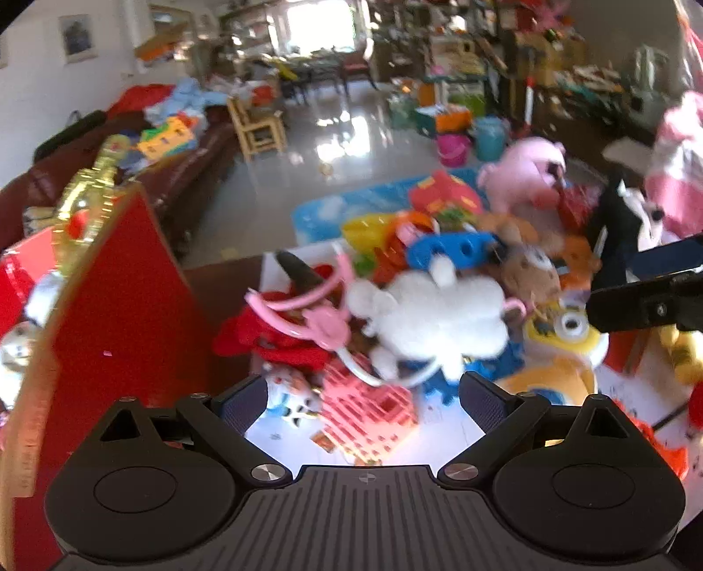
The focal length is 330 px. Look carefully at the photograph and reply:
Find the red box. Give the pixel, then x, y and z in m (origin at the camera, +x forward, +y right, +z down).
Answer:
(128,316), at (0.223, -0.200, 0.015)

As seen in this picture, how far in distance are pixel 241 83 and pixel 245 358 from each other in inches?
123.01

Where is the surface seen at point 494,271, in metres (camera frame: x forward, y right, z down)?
(0.330, 0.136, -0.029)

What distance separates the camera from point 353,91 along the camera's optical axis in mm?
3992

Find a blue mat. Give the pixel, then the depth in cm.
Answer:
(325, 211), 60.0 cm

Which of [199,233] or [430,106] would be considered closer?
[199,233]

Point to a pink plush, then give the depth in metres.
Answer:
(527,176), 0.411 metres

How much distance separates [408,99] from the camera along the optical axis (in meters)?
2.397

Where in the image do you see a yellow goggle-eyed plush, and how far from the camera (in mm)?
(567, 330), 279 mm

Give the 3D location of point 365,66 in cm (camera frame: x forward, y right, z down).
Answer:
(397.0, -0.4, -341.6)

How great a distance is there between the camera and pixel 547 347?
28.8 cm

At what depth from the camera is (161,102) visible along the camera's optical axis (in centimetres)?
182.7

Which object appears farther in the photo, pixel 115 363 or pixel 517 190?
pixel 517 190

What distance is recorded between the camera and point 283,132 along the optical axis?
246.4cm

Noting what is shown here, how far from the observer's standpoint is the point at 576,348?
0.266 metres

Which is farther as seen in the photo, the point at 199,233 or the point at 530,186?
the point at 199,233

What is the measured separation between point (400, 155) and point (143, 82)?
8.293 ft

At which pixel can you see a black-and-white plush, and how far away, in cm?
(624,220), 26.1 cm

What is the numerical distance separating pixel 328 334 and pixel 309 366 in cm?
5.2

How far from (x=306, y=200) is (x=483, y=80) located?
2027 millimetres

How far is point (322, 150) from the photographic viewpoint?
2389 mm

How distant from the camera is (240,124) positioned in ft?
7.199

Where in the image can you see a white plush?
(435,316)
